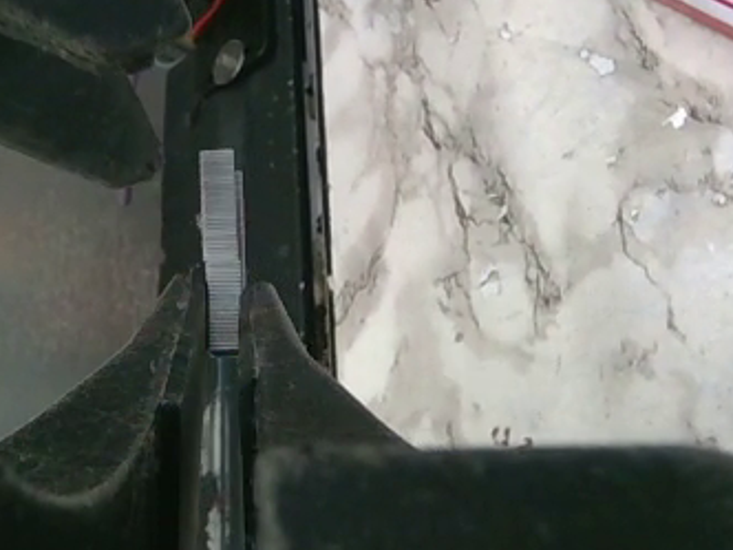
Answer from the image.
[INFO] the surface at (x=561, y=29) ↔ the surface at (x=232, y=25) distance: 0.25 m
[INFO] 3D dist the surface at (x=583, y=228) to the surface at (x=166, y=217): 0.29 m
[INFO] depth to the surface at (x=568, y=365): 0.33 m
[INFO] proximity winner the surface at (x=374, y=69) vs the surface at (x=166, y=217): The surface at (x=374, y=69)
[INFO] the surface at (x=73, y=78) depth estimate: 0.16 m
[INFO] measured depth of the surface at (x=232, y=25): 0.53 m
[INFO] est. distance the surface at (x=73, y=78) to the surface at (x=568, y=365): 0.22 m
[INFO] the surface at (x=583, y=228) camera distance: 0.34 m
